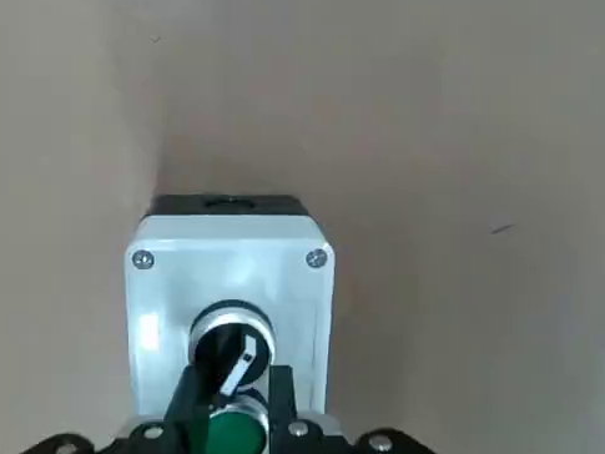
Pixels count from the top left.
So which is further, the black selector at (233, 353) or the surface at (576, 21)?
That's the surface at (576, 21).
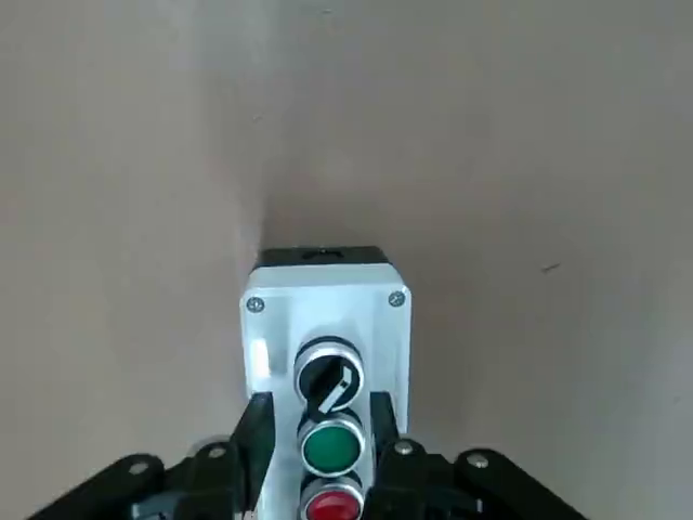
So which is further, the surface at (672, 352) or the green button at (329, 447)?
That's the surface at (672, 352).
